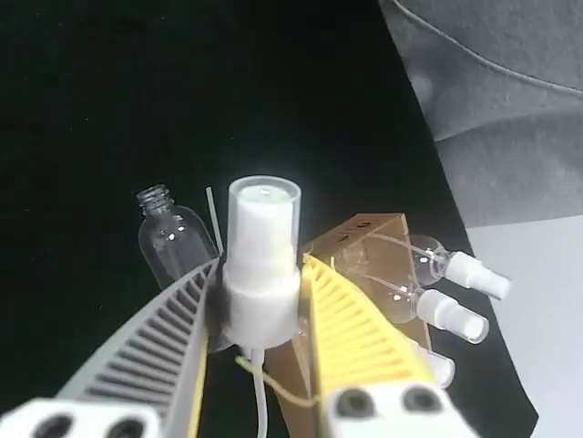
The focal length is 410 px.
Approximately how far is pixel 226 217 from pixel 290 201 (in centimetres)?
20.7

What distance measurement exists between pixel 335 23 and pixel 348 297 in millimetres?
343

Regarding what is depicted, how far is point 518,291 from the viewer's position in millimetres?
621

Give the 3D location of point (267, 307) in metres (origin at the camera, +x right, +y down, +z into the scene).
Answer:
(-0.004, 0.026, 0.115)

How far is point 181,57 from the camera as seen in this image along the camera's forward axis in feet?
0.96

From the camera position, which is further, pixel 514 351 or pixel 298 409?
pixel 514 351

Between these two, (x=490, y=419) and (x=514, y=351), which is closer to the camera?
(x=490, y=419)

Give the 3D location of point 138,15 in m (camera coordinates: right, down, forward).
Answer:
(-0.095, -0.130, 0.273)

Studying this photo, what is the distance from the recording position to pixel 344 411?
2.95 inches

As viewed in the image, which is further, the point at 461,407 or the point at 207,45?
the point at 461,407

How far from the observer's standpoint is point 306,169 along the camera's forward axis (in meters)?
0.36

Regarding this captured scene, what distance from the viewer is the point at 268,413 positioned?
33.4 cm

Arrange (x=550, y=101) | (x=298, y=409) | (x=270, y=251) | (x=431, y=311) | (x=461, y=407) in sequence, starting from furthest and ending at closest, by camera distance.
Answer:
(x=461, y=407)
(x=550, y=101)
(x=298, y=409)
(x=431, y=311)
(x=270, y=251)

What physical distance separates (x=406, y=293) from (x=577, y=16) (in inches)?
8.94

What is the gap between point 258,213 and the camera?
0.347 feet

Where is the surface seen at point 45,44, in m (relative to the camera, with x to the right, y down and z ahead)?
(-0.138, -0.098, 0.240)

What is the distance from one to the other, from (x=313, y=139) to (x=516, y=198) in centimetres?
28.0

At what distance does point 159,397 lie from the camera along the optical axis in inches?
3.09

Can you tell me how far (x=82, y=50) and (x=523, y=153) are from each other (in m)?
0.42

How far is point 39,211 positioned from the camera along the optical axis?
237mm

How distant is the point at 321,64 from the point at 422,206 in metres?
0.20

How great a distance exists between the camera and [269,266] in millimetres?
111

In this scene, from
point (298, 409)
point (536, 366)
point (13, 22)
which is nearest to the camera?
point (13, 22)
